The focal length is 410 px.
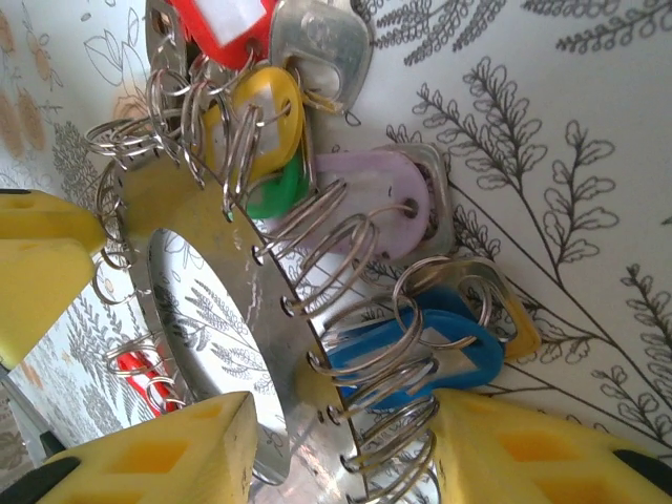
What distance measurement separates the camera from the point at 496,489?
0.057 meters

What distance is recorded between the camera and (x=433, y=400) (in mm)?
88

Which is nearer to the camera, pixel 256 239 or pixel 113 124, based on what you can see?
pixel 256 239

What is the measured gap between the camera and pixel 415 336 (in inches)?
3.27

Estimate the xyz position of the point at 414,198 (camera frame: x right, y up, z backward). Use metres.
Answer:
(0.015, 0.011, -0.083)

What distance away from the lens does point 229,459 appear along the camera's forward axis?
0.234ft

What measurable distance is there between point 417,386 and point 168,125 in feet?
0.302

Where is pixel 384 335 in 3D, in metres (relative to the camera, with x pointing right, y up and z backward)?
(0.010, -0.018, -0.089)

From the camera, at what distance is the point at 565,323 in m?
0.072

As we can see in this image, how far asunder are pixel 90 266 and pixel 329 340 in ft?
0.303

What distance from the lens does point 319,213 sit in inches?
3.87

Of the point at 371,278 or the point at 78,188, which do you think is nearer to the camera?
the point at 371,278

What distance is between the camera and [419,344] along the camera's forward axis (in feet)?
0.280

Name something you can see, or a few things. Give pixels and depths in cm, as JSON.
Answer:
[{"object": "keys", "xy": [404, 201], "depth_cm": 8.4}]

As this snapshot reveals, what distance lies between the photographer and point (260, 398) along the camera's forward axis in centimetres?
14.5

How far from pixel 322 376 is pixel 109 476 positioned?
42 millimetres

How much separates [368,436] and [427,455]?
0.014 metres

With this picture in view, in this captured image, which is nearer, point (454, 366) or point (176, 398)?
point (454, 366)
